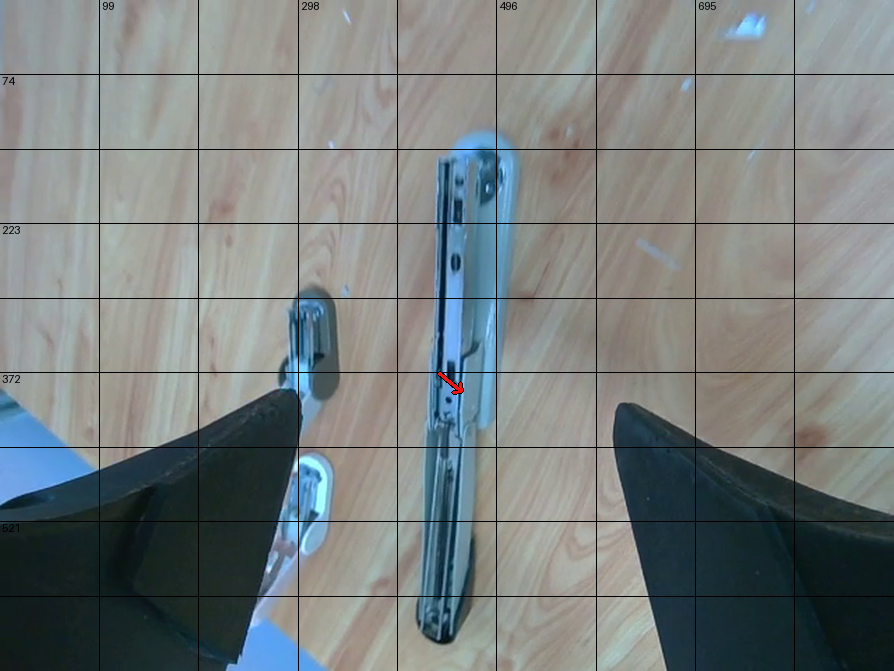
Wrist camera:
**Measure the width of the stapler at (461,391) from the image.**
~1.4 in

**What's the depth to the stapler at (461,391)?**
~10.8 in

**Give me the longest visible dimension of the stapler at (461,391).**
~11.1 in

